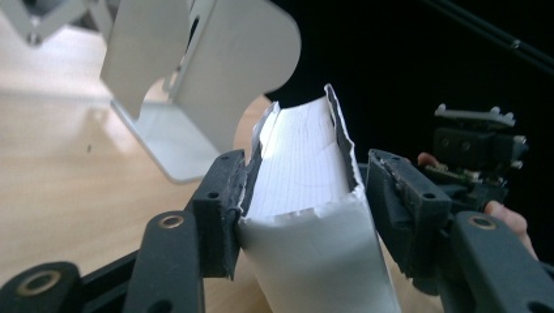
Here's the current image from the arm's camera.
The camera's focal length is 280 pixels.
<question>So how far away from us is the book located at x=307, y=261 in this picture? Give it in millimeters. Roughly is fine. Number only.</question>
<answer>76</answer>
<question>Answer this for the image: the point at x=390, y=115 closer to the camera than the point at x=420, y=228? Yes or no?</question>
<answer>no</answer>
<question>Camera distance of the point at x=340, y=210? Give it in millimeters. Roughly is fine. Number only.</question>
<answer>73</answer>
